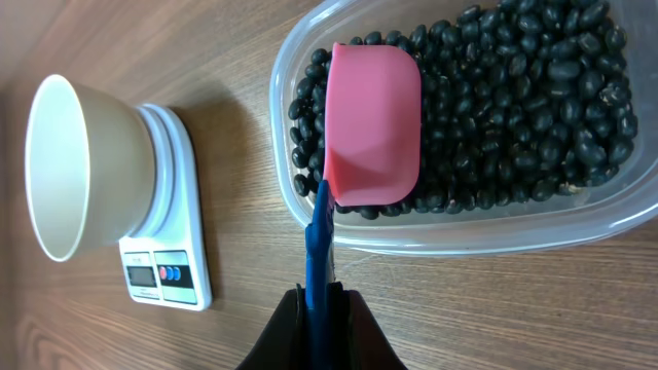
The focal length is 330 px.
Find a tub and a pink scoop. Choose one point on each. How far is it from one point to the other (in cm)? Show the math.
Tub: pixel (464, 236), depth ≈ 12.6 cm
Pink scoop: pixel (372, 122), depth ≈ 12.8 cm
Offset in the image plane ≈ 5.5 cm
Depth offset = 12.8 - 12.6 = 0.2 cm
Total distance = √(offset in the image plane² + depth offset²) = √(5.5² + 0.2²) = 5.5 cm
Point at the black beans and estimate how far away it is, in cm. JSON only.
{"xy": [514, 103], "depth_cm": 15.3}
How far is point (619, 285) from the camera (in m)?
0.152
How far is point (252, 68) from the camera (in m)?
0.290
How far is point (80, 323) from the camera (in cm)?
54.9
